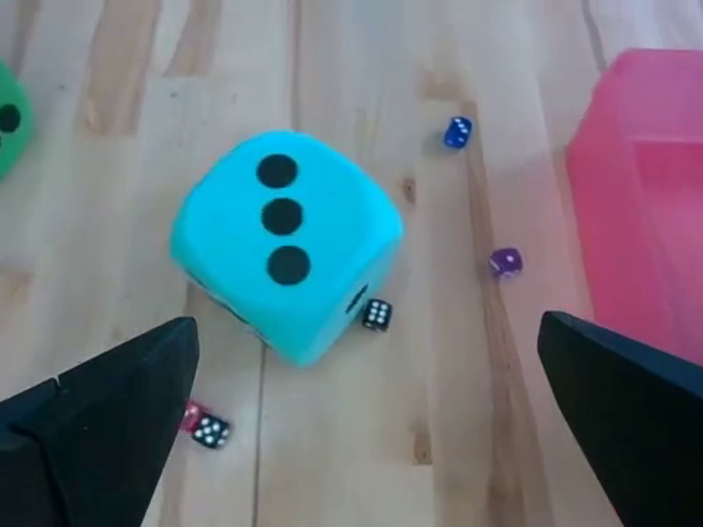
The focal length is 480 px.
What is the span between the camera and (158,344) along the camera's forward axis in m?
0.088

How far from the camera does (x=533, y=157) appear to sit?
30.3 cm

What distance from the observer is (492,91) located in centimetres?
32.1

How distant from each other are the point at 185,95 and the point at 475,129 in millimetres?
189

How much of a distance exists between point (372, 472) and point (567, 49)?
30.7 centimetres

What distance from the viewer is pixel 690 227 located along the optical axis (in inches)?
11.41

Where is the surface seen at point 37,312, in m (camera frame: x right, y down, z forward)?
(-0.171, 0.027, 0.253)

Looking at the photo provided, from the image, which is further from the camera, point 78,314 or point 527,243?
point 527,243

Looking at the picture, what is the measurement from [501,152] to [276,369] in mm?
191

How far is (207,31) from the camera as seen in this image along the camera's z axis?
32.9 centimetres

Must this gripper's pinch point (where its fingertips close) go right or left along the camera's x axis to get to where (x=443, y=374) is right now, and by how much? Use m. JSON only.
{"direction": "right", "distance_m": 0.041}

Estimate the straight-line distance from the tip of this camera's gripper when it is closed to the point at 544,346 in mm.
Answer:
36

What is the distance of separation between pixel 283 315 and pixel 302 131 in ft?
0.523

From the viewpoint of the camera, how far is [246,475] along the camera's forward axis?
0.230 meters

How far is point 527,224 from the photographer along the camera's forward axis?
286 mm

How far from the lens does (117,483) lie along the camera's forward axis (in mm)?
74

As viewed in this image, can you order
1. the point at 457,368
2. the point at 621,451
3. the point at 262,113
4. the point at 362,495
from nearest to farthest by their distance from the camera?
1. the point at 621,451
2. the point at 362,495
3. the point at 457,368
4. the point at 262,113

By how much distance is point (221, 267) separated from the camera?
0.609 ft

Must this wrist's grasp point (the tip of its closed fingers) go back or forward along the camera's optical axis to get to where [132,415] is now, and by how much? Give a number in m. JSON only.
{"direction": "back", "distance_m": 0.032}

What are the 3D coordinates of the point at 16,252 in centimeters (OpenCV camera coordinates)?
(-19.1, -0.6, 26.5)

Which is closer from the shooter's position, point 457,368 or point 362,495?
point 362,495

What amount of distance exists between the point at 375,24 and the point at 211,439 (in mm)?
290

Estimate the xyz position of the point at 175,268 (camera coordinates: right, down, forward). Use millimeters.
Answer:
(-99, 3, 266)

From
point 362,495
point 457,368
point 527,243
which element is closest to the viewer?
point 362,495

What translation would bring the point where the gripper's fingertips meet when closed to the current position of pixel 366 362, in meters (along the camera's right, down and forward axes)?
(0.001, 0.034, 0.143)

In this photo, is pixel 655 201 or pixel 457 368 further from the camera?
pixel 655 201

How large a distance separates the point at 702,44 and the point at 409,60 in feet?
0.692
